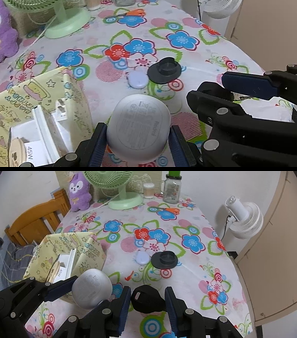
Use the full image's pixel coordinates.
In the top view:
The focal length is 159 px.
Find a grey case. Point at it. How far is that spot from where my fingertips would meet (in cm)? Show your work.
Where the fingertips would meet: pixel (136, 127), depth ≈ 13.1 cm
Grey case: pixel (139, 133), depth ≈ 10.5 cm
Ahead = object depth - fingertip depth = 10.5 - 13.1 = -2.6 cm
Right of the fingertips ≈ 0.2 cm
Down from the fingertips ≈ -0.3 cm
Straight-line distance = sqrt(ahead^2 + right^2 + down^2) = sqrt((-2.6)^2 + 0.2^2 + (-0.3)^2) = 2.6 cm
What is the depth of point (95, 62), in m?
0.350
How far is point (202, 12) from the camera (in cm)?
71.8
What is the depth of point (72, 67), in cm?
34.4
